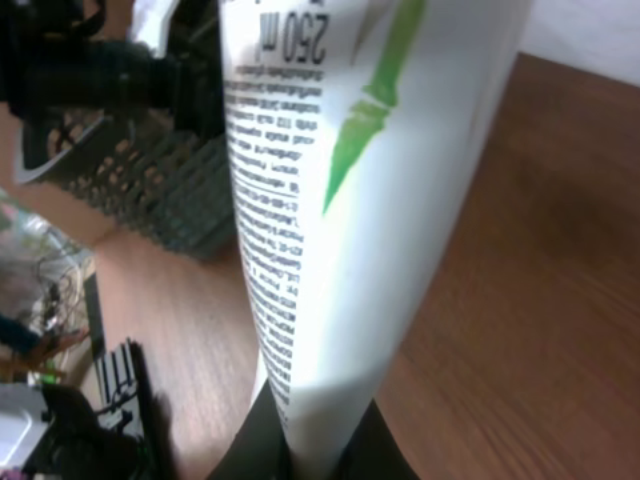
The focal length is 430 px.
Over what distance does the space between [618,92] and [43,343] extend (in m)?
2.402

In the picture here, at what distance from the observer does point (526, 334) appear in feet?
1.398

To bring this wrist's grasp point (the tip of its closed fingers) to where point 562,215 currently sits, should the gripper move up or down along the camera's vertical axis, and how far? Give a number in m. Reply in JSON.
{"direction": "up", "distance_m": 0.062}

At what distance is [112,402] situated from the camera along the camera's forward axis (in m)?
0.593

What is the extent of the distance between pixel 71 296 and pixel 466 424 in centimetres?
235.4

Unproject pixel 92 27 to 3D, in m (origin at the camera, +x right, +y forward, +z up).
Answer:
(-0.185, 0.346, 0.174)

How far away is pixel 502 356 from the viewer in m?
0.424

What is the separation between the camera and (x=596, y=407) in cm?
36.7

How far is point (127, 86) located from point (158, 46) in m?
0.049

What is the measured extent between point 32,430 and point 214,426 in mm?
192

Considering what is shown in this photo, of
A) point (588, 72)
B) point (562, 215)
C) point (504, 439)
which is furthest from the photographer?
point (588, 72)

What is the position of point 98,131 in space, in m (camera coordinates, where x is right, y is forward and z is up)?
(-0.258, 0.495, 0.126)

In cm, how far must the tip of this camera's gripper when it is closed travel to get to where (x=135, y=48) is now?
37.0

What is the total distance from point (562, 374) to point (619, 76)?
1.299 ft

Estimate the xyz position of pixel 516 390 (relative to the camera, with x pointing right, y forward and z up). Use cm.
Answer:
(18.2, 40.1, -13.9)

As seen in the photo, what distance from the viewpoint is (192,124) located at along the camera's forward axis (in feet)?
1.294

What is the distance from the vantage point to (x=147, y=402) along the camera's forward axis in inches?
23.19

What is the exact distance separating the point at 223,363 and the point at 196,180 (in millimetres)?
260

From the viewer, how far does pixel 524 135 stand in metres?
0.567

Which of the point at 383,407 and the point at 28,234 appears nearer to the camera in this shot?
the point at 383,407

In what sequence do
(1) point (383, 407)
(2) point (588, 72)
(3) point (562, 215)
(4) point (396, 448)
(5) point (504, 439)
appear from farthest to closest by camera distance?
(2) point (588, 72) → (3) point (562, 215) → (1) point (383, 407) → (5) point (504, 439) → (4) point (396, 448)

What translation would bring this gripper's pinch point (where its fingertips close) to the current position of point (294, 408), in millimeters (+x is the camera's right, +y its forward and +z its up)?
(-2, -27, 8)

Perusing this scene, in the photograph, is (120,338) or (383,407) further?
(120,338)

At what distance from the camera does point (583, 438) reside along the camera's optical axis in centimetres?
35.8

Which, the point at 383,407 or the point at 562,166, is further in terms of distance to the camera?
the point at 562,166

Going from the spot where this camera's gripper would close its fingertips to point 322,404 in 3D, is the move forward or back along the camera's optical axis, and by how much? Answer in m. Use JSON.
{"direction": "back", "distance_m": 0.028}

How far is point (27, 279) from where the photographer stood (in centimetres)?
247.1
